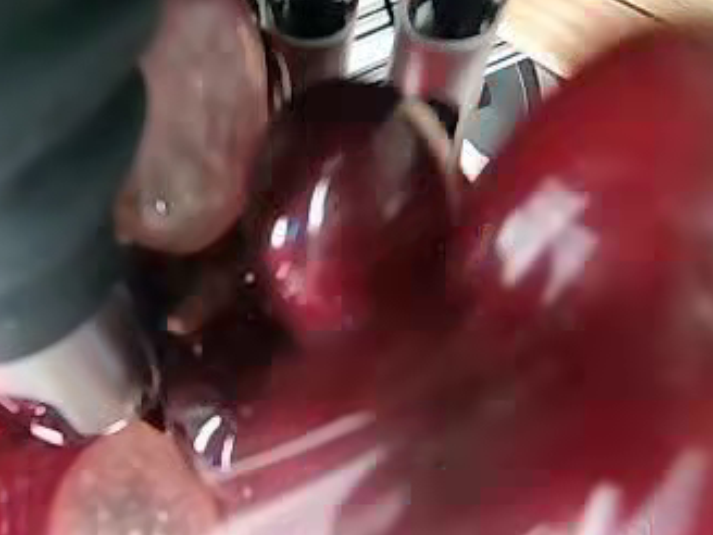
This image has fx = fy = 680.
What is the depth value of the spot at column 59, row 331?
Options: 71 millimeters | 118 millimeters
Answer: 71 millimeters
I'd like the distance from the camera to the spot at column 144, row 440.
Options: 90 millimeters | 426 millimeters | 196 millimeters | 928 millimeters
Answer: 90 millimeters
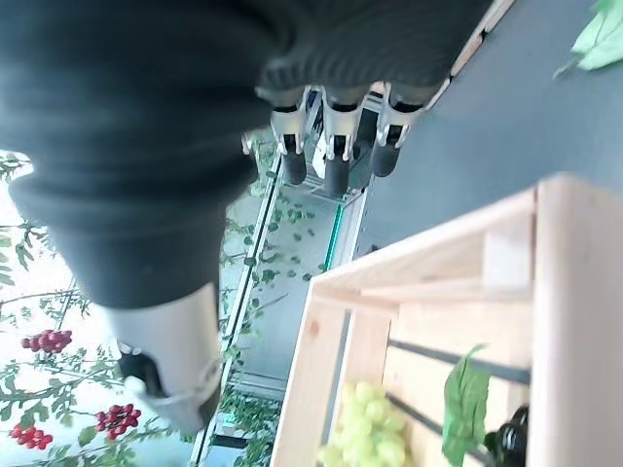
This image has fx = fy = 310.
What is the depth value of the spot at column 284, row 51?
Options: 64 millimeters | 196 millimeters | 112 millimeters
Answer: 64 millimeters
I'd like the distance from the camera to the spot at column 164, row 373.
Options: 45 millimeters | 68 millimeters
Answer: 68 millimeters
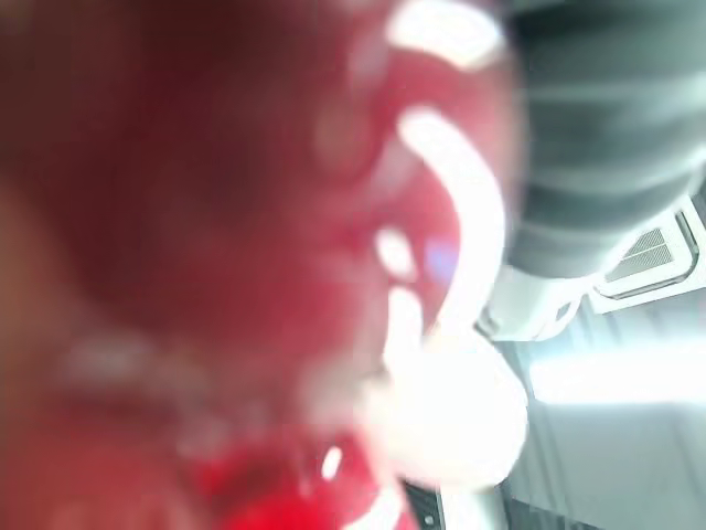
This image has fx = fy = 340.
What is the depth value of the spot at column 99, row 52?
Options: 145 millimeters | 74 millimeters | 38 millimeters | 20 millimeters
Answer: 74 millimeters
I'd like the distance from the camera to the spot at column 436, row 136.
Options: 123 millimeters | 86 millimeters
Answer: 123 millimeters
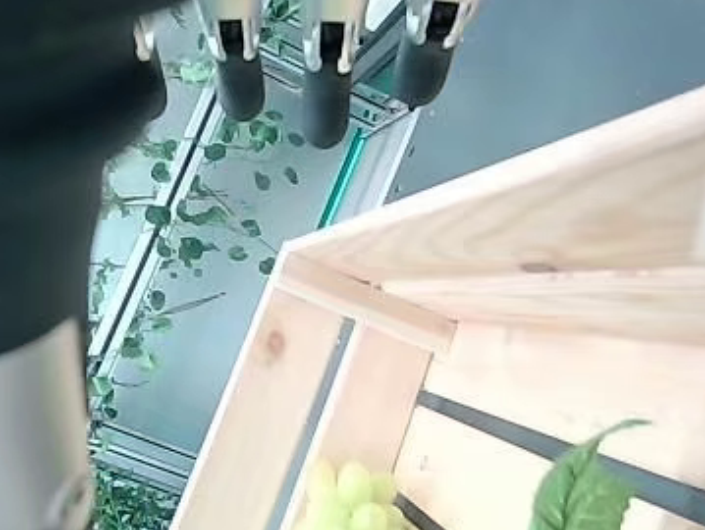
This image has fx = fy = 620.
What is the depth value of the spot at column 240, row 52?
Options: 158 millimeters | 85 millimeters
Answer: 158 millimeters
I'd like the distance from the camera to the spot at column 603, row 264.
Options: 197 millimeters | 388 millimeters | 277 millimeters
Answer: 197 millimeters
